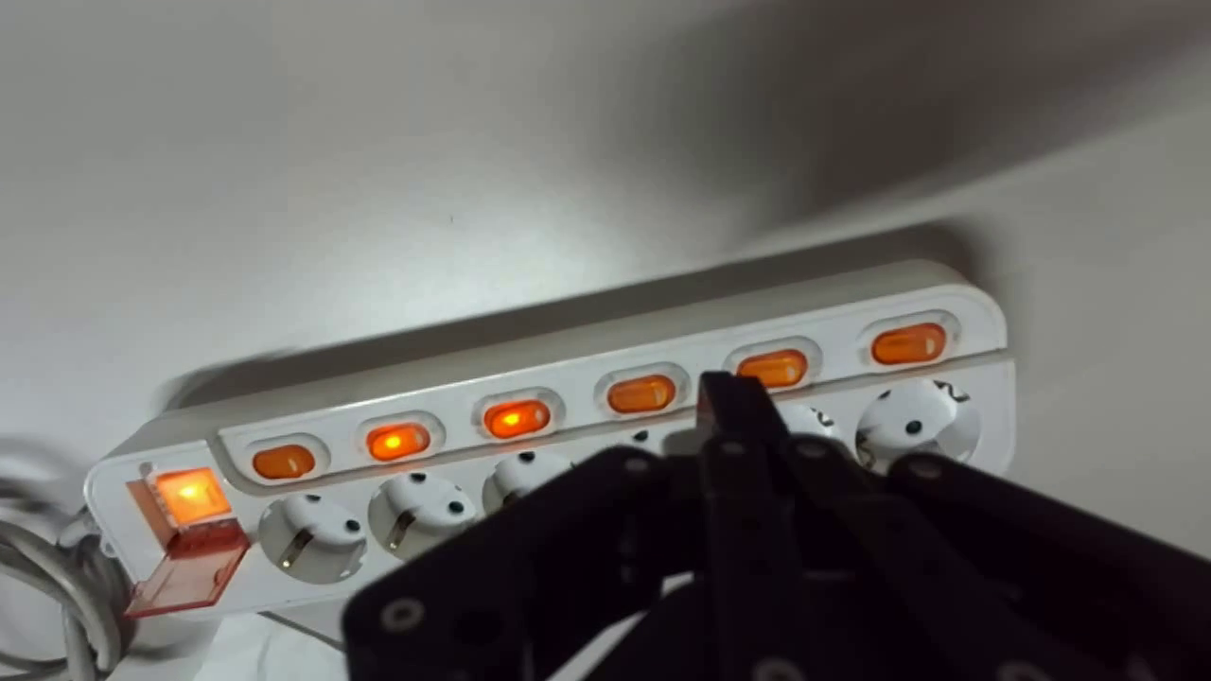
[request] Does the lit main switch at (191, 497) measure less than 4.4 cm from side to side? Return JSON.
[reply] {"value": true}
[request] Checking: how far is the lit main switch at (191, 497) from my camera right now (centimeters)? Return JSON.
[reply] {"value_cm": 24.8}
